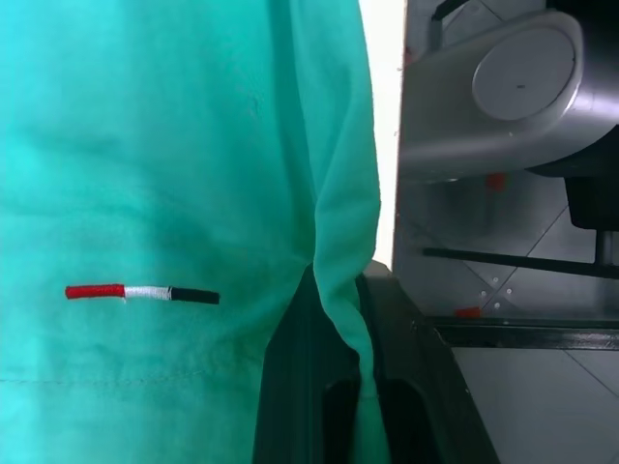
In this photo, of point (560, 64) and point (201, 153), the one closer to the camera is point (201, 153).
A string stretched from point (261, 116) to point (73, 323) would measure 7 cm.
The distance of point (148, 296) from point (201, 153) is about 4 cm.
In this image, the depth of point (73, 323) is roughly 9 cm.
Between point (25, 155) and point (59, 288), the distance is 4 cm.
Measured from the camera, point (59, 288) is 10 cm away.
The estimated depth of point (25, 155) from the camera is 10 cm.
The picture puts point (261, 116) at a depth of 10 cm.
